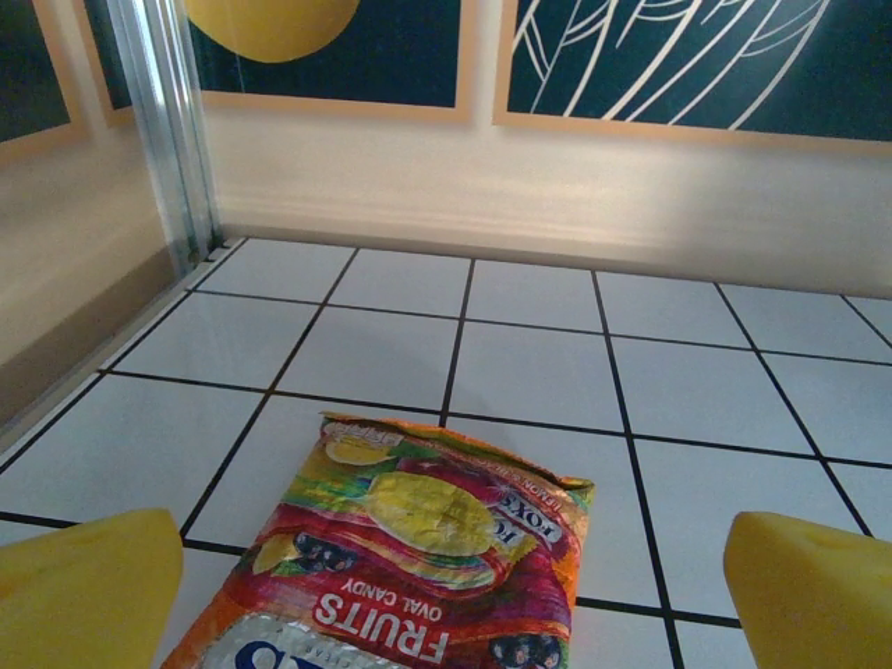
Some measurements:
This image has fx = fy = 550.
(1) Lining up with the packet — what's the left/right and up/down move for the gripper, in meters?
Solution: left by 0.010 m, down by 0.086 m
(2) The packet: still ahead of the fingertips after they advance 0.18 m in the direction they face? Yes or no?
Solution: no
